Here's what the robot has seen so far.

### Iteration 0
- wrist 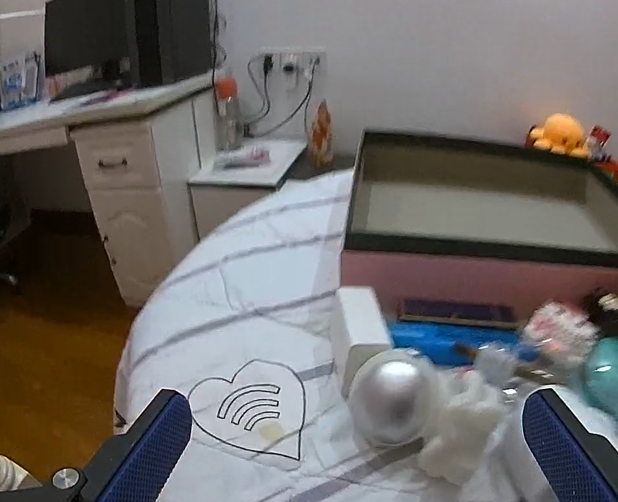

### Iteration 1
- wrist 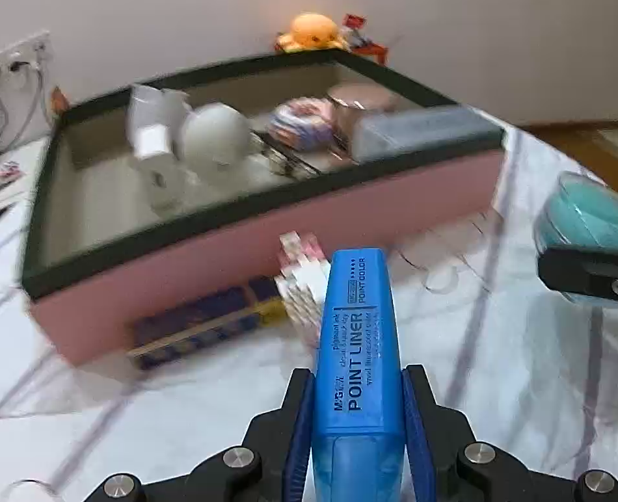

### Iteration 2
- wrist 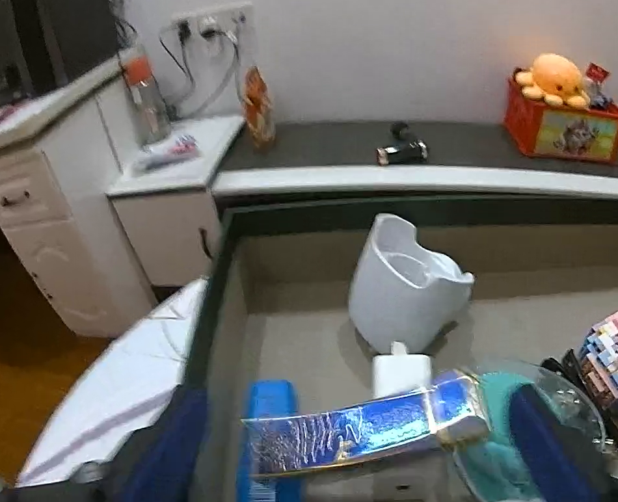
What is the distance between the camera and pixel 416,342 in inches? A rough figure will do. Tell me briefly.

That's 7 inches.

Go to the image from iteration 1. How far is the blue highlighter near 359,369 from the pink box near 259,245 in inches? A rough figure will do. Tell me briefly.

The distance is about 4 inches.

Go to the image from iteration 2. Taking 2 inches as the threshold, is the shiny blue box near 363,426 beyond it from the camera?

yes

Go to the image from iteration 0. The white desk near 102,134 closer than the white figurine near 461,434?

no

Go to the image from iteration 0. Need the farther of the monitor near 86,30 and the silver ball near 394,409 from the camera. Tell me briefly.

I think the monitor.

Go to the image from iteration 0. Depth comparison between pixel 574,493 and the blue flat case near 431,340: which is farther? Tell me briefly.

The blue flat case near 431,340 is the farther one.

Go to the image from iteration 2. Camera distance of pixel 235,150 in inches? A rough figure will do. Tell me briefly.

43 inches from the camera.

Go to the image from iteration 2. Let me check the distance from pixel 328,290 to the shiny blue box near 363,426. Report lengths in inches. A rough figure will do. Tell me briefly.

Around 5 inches, point to point.

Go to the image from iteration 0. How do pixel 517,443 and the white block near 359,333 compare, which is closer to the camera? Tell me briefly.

That's pixel 517,443.

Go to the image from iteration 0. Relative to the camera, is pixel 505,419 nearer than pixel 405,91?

yes

